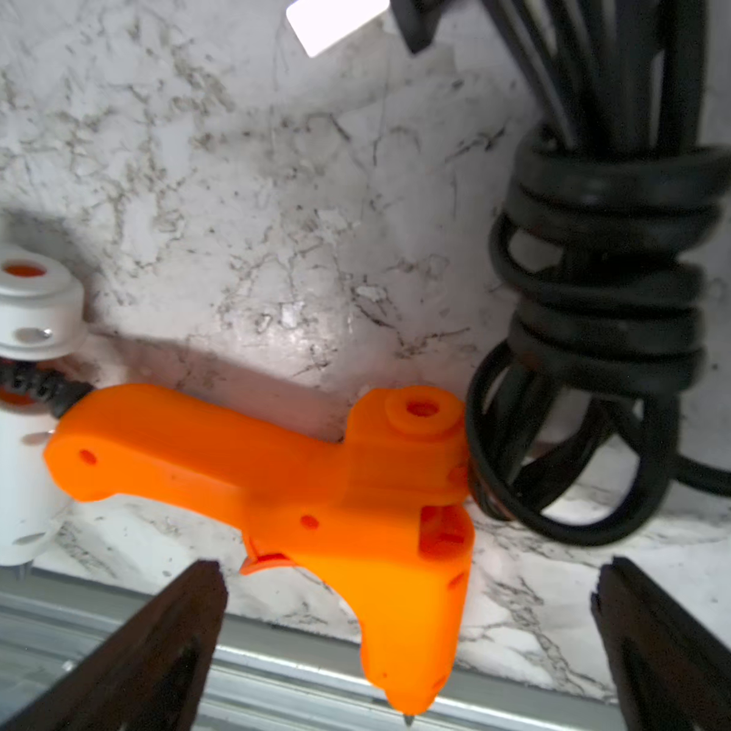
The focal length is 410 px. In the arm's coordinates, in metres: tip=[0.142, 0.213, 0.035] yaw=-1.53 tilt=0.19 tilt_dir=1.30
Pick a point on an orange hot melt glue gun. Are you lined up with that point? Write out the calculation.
Orange hot melt glue gun: at (354, 511)
Going straight down, the gripper lands at: (415, 574)
Offset right in the picture: about -0.015 m
Offset up in the picture: about 0.014 m
Picture right, in the arm's axes = (cos(yaw), sin(yaw)) = (cos(-1.53), sin(-1.53)) = (0.041, -0.999)
Picture up, in the arm's axes = (-sin(yaw), cos(yaw)) = (0.999, 0.041)
Move = offset right * picture right + offset up * picture up = -0.015 * (0.041, -0.999) + 0.014 * (0.999, 0.041) = (0.013, 0.016) m
Goal = tip + move = (0.142, 0.213) + (0.013, 0.016) = (0.155, 0.229) m
Distance to move = sqrt(0.013^2 + 0.016^2) = 0.021 m
Lined up (within 0.02 m)? 0.021 >= 0.02, so no
